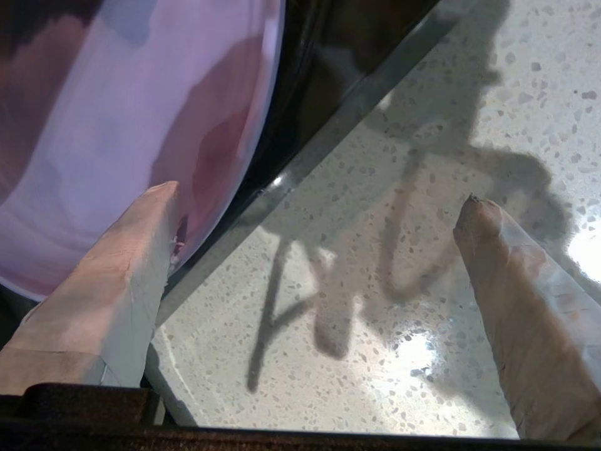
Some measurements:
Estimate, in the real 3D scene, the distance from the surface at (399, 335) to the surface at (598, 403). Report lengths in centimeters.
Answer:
~10.8cm
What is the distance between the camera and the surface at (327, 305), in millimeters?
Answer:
Its depth is about 187mm.
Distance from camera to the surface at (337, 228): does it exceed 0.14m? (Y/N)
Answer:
Y
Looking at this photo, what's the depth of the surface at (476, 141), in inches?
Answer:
That's 5.8in.
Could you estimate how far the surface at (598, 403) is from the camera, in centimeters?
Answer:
About 7.0cm from the camera.
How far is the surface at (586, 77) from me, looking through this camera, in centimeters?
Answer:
The depth is 13.1cm.
